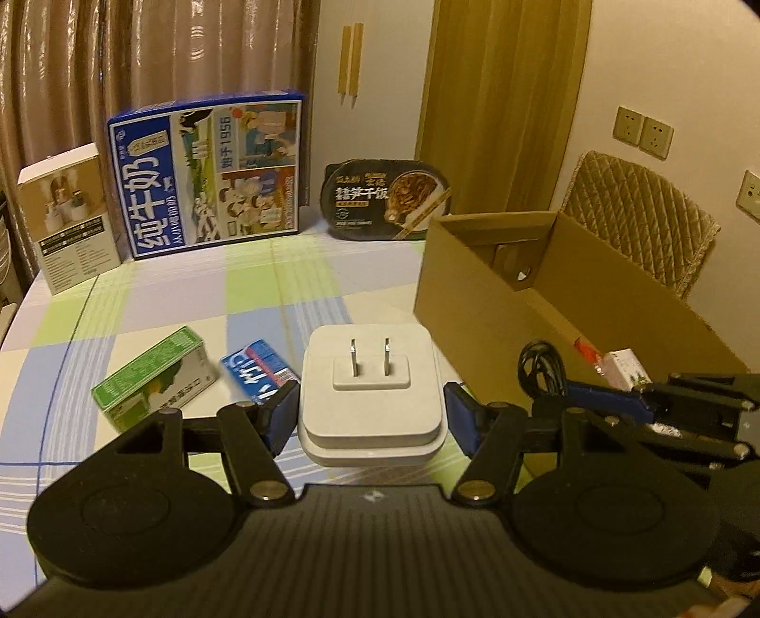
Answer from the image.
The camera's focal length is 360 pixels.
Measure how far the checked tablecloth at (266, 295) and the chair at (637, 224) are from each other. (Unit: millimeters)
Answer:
807 mm.
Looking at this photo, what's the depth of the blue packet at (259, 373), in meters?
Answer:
0.296 m.
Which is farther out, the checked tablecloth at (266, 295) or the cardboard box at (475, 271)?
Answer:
The checked tablecloth.
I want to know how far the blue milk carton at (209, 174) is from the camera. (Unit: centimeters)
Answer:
43.9 cm.
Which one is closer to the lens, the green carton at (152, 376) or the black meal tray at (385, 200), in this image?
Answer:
The green carton.
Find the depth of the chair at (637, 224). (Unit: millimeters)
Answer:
653 mm.
